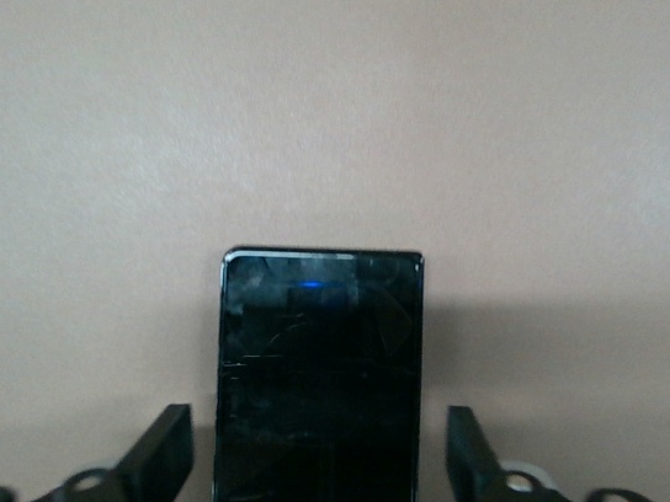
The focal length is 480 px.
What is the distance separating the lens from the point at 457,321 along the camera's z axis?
17.6 centimetres

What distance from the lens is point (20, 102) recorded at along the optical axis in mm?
170

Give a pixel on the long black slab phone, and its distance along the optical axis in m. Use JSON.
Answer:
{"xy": [322, 334], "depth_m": 0.154}

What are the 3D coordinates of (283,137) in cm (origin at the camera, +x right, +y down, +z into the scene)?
(-1.8, -4.2, 17.4)

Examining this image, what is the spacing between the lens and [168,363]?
0.173 metres

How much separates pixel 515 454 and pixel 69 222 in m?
0.184

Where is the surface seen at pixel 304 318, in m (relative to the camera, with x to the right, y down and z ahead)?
(-0.010, 0.021, 0.154)

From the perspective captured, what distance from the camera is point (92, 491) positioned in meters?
0.106

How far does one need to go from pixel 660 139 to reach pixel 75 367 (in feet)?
0.767

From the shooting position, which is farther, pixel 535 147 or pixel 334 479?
pixel 535 147

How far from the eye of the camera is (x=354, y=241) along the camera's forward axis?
0.571 ft

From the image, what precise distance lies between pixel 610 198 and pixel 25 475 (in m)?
0.236

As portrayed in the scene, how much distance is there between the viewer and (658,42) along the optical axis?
0.177 meters

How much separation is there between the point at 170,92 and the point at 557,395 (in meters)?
0.182

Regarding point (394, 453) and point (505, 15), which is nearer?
point (394, 453)

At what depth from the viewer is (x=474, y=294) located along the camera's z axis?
0.176m

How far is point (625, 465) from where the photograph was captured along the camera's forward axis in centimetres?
17.9
